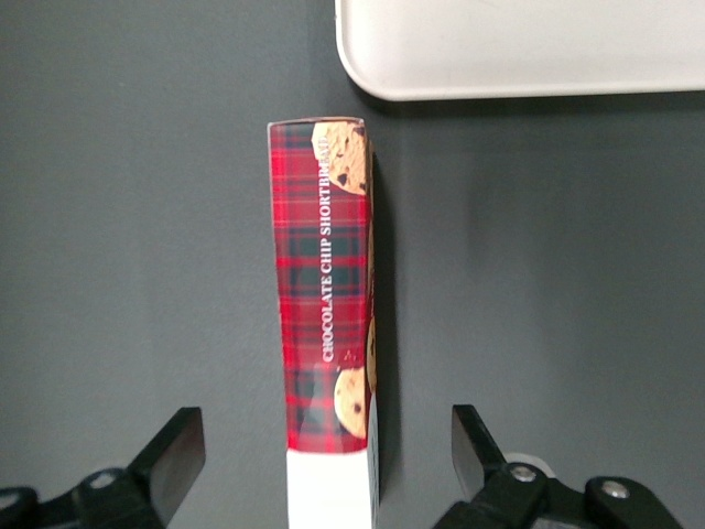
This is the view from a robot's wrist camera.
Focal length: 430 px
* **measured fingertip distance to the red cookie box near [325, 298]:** 0.04 m
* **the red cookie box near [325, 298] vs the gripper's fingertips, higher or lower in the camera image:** higher
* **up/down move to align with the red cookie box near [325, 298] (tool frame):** up: 0.04 m
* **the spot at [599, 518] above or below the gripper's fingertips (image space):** below
